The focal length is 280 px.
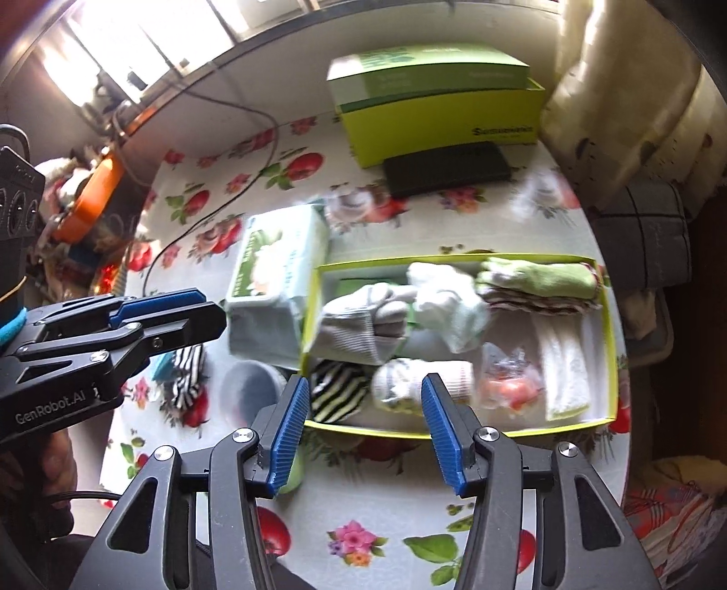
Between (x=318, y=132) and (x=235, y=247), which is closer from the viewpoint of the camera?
(x=235, y=247)

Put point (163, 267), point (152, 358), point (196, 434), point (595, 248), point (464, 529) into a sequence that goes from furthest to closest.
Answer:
point (163, 267) > point (152, 358) > point (196, 434) > point (595, 248) > point (464, 529)

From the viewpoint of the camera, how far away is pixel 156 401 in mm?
328

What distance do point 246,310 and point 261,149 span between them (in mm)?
402

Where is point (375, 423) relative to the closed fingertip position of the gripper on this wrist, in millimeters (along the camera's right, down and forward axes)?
(10, 67, 107)

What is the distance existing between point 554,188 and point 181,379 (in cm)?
53.1

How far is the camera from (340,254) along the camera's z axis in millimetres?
318

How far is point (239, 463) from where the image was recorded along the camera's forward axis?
0.214 feet

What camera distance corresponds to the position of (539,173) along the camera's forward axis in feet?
0.938

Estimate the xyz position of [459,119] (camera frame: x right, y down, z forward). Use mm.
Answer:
(125, -245, 285)

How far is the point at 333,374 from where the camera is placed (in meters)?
0.232

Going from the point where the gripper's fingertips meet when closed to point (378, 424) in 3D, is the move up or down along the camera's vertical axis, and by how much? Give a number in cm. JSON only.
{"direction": "down", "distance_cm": 6.7}

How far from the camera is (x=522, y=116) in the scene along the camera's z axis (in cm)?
26.6

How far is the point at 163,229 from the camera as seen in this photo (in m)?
0.462

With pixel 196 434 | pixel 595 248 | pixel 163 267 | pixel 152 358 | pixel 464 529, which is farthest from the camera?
pixel 163 267

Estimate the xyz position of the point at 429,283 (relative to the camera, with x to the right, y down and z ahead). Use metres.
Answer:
(0.055, -0.020, 0.227)

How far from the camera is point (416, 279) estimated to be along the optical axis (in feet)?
0.774

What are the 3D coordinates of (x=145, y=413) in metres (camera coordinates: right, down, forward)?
(-0.352, 0.170, 0.328)

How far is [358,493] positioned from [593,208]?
0.513 metres

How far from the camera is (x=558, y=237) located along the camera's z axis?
25.1cm

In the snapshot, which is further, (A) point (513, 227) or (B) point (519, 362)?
(A) point (513, 227)

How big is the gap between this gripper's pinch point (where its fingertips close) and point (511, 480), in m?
0.083

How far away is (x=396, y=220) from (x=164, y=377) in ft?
1.230

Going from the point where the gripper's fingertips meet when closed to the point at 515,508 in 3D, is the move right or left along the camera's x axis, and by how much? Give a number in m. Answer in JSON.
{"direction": "right", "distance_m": 0.035}

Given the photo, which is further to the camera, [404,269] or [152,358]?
[152,358]

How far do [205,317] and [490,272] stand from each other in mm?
199

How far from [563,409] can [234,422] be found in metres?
0.282
